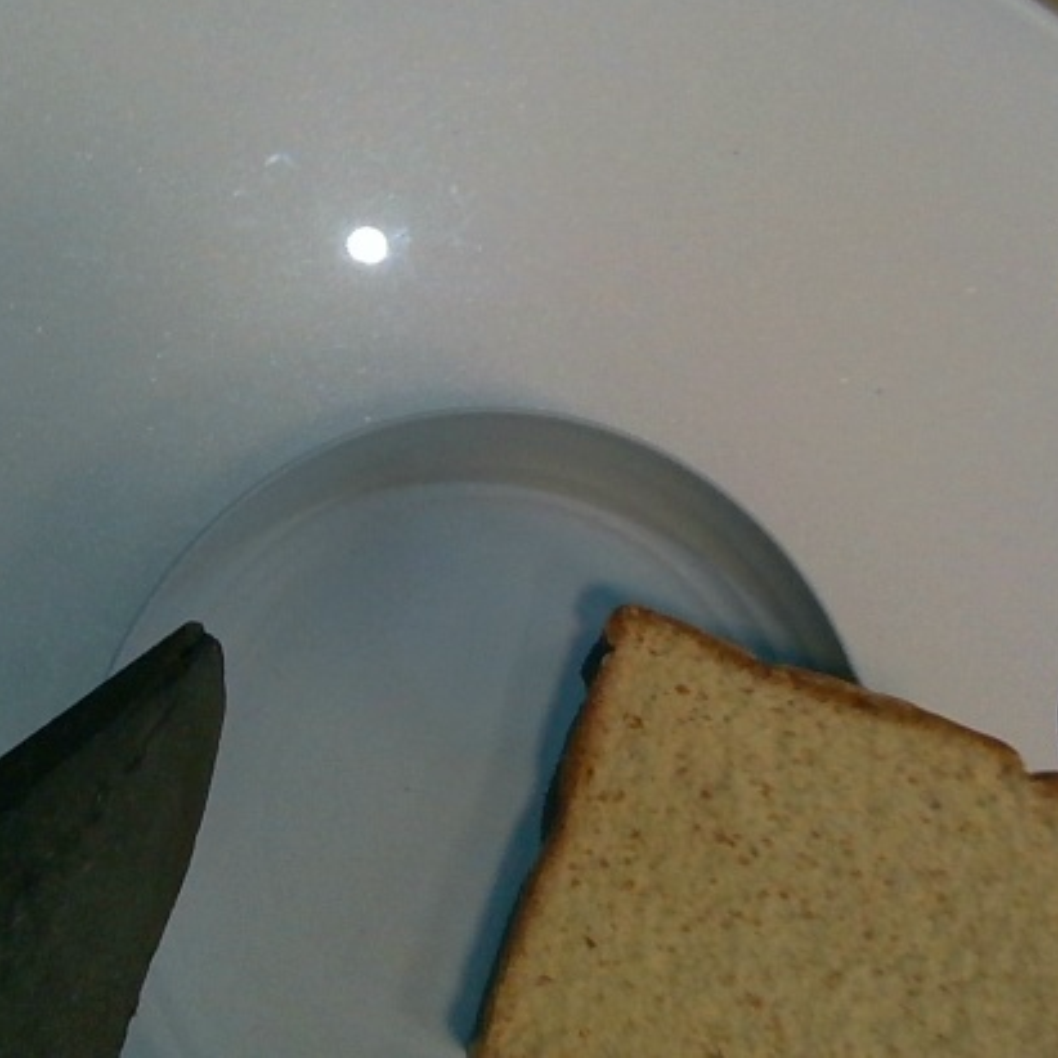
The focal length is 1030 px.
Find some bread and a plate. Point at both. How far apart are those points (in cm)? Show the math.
Bread: at (817, 879), depth ≈ 24.6 cm
Plate: at (369, 595), depth ≈ 27.3 cm
Difference in the image plane ≈ 13.0 cm
Depth difference = 27.3 - 24.6 = 2.7 cm
Distance = √(difference in the image plane² + depth difference²) = √(13.0² + 2.7²) = 13.3 cm
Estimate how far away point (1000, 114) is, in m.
0.417
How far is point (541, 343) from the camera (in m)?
0.317
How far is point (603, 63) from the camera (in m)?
0.366
